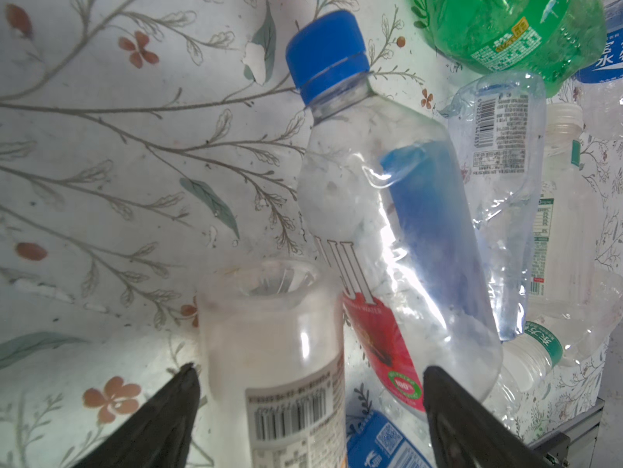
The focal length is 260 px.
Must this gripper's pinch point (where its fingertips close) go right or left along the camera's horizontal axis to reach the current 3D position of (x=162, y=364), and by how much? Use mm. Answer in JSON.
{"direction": "left", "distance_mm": 69}

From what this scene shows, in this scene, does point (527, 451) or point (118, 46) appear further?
point (118, 46)

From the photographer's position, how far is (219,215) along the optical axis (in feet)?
0.406

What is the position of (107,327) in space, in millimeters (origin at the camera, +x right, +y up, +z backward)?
(-83, -36, -109)

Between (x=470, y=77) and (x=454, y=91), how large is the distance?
0.058 ft

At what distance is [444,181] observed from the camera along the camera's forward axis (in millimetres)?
103

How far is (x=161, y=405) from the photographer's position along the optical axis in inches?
2.90

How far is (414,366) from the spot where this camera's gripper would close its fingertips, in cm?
4.6

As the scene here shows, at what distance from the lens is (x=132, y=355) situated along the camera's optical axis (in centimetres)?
11.4

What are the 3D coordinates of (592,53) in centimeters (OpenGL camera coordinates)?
(18.3, 10.9, -16.4)

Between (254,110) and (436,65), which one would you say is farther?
(436,65)

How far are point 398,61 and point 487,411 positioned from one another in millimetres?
172

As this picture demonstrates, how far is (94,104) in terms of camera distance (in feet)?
0.325

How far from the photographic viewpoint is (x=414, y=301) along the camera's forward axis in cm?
10.2

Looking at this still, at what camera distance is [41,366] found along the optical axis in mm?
101

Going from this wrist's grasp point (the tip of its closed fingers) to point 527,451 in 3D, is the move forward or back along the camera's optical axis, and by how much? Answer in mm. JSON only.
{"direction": "back", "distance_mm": 36}

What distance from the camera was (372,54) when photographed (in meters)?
0.151

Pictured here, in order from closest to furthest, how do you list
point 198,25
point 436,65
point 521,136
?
point 198,25, point 521,136, point 436,65

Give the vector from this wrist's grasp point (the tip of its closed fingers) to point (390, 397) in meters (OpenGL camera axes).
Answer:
(0.055, -0.061, -0.093)

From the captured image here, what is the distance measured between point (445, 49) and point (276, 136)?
121 mm

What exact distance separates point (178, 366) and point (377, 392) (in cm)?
13.4

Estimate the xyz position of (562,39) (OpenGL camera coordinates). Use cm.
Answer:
(14.7, 10.6, -14.8)

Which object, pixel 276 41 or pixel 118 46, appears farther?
pixel 276 41

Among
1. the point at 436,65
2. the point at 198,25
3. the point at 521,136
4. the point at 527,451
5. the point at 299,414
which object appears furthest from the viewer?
the point at 436,65

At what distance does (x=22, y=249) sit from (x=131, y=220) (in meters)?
0.034

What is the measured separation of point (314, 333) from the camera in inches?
3.81

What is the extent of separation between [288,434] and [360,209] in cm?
7.7
